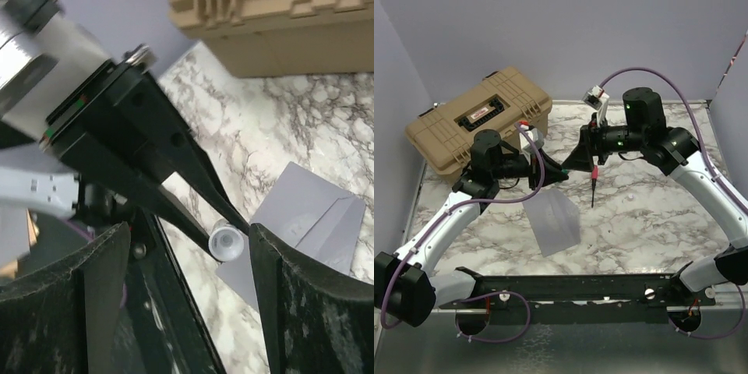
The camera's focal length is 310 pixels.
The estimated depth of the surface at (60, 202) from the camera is 485 mm.
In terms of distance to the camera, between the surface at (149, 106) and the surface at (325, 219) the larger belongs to the surface at (325, 219).
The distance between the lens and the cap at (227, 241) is 170 mm.
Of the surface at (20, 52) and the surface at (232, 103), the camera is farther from the surface at (232, 103).
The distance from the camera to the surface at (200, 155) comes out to 197 mm.
